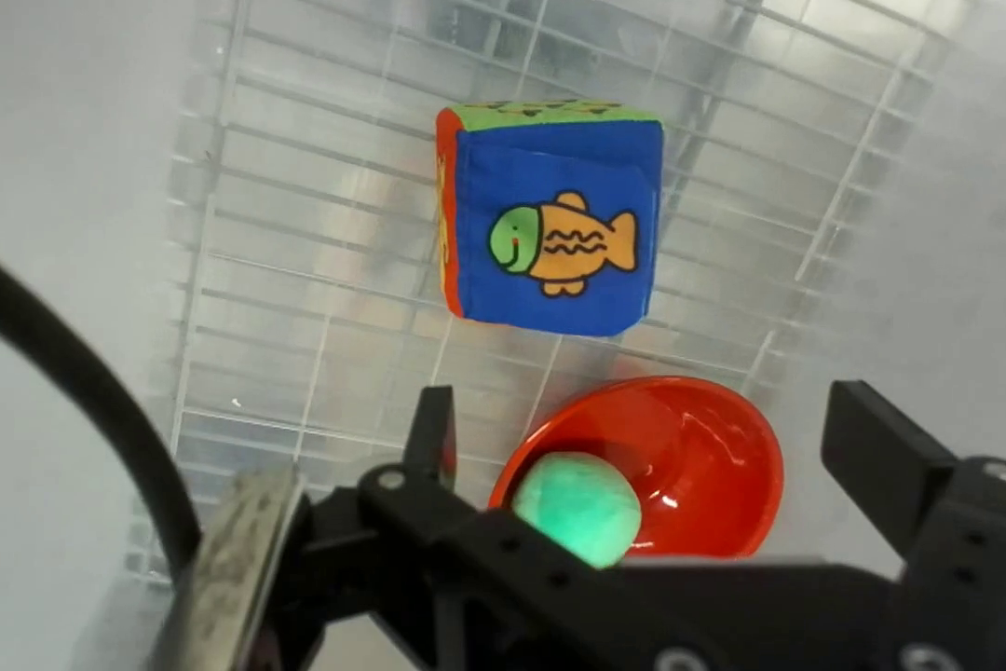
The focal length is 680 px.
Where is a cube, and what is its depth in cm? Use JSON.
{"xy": [558, 224], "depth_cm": 25.2}
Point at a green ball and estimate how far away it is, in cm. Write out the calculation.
Pixel: (579, 508)
Endpoints: (531, 468), (635, 537)
Span in the image = √((635 − 531)² + (537 − 468)²) = 125 px
Actual span ≈ 7.0 cm
Depth = focal length × actual span / span in the image = 680 × 7.0 / 125 = 38.1 cm
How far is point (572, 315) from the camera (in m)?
0.260
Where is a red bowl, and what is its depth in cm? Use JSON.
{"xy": [703, 465], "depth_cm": 41.2}
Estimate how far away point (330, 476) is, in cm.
38.3
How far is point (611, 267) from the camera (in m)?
0.257
